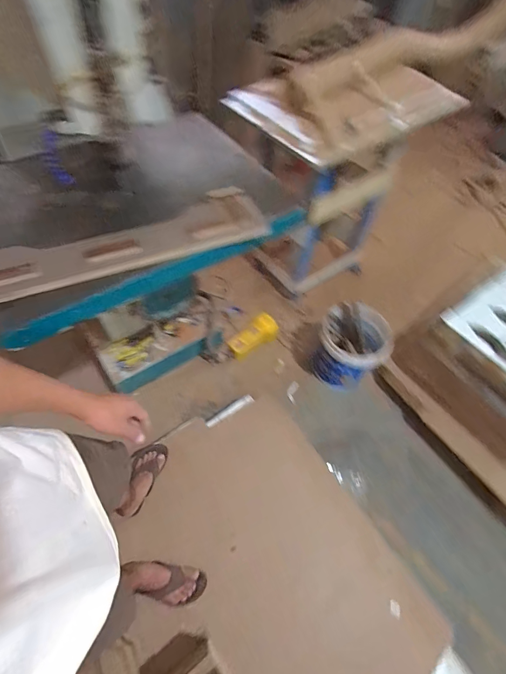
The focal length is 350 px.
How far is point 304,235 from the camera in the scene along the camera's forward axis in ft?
5.99

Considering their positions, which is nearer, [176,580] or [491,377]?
[176,580]

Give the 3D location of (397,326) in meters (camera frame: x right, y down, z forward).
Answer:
(0.763, -0.055, 1.824)

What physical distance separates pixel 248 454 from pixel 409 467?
633 millimetres

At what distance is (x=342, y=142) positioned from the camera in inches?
42.99

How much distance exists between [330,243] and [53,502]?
5.780 feet

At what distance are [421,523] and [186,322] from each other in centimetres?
129.8

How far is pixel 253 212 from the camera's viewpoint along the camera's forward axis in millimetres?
861

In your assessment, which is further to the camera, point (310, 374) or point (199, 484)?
point (310, 374)

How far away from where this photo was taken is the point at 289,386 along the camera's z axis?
162.9cm

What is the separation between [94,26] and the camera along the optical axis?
593 millimetres

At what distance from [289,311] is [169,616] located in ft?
4.33

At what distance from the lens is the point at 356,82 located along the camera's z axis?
121.8 cm

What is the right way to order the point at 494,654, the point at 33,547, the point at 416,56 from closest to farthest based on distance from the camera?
1. the point at 33,547
2. the point at 494,654
3. the point at 416,56

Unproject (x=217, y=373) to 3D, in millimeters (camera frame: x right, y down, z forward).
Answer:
(-169, 177, 1659)

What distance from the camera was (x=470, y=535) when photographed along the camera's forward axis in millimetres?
1320

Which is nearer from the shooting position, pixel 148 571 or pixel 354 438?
pixel 148 571

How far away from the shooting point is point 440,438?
1.39 meters

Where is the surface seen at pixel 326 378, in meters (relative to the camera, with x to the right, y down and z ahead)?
(0.333, 0.188, 1.579)

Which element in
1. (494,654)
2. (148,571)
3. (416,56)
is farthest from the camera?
(416,56)

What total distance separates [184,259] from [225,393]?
3.220ft

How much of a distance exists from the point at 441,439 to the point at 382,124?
3.991 feet

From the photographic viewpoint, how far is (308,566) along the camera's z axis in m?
1.15
